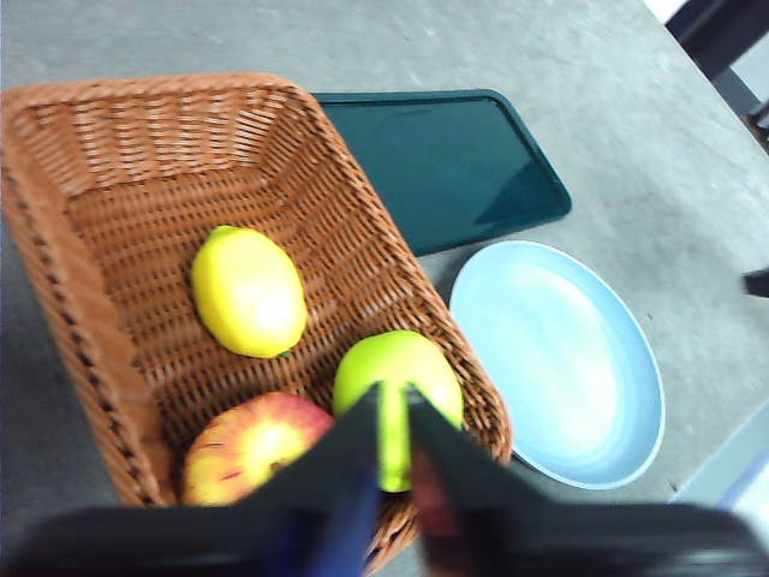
### sideways move needed to align with the brown wicker basket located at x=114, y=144? Roughly is fine.
Left: 16 cm

### Approach-axis distance from fingertips to the brown wicker basket, please. Roughly is fine.
22 cm

### Up or down, and how much, to bring the fingers in line with the red apple in the wrist camera picture? Roughly is fine.
Down: 7 cm

### How far do I need to slide sideways to line up with the lemon? Roughly is fine.
Left: 7 cm

### if the hand moves 6.6 cm straight ahead, does it still fall short of the lemon
Yes

### In this image, is the green fruit less than 30 cm from the tips of the fingers?
Yes

### Is the red apple left or right of the robot hand?
Left

